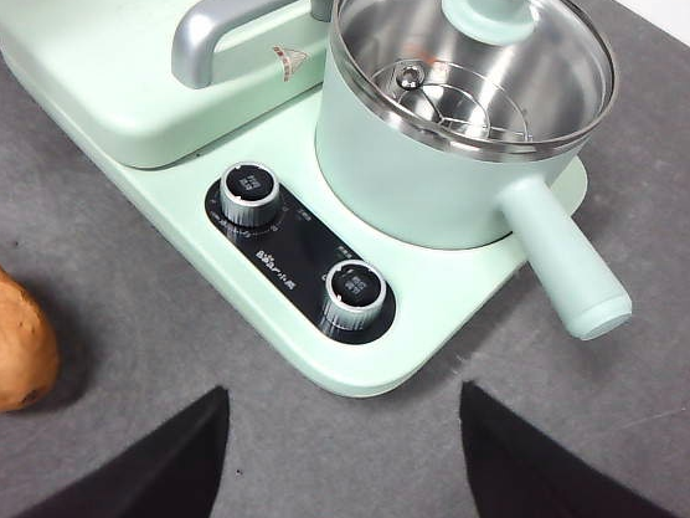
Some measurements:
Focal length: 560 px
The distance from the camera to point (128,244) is 37.0 cm.
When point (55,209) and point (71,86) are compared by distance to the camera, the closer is point (71,86).
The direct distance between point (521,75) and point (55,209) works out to 31.7 cm.
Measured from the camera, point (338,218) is 34.1 cm away.
